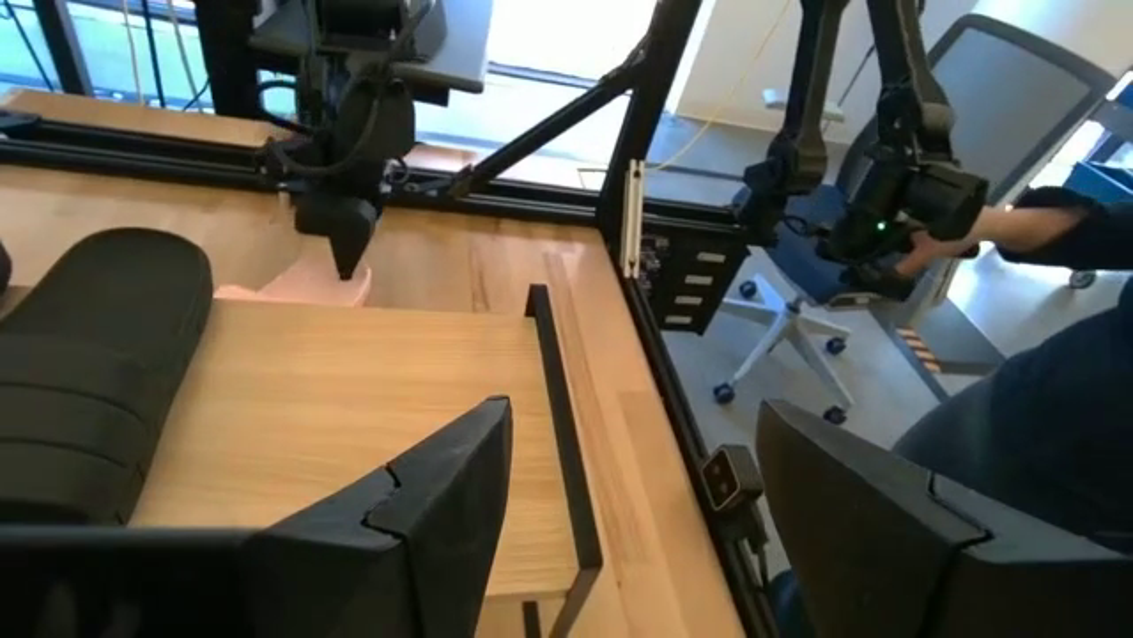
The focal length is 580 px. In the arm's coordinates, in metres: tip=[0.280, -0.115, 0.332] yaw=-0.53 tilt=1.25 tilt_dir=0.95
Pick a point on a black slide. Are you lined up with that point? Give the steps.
Black slide: at (100, 334)
Going straight down, the gripper lands: below the image
Error right in the image ≈ -0.205 m
Error up in the image ≈ 0.134 m
Image right, in the arm's axes = (cos(yaw), sin(yaw)) = (cos(-0.53), sin(-0.53)) = (0.863, -0.506)
Image up, in the arm's axes = (-sin(yaw), cos(yaw)) = (0.506, 0.863)
Move = error right × image right + error up × image up = -0.205 × (0.863, -0.506) + 0.134 × (0.506, 0.863) = (-0.109, 0.219) m
Goal = tip + move = (0.280, -0.115) + (-0.109, 0.219) = (0.171, 0.104) m
Length of the move = √((-0.109)² + 0.219²) = 0.245 m
Lined up (within 0.02 m)? 0.245 ≥ 0.02, so no
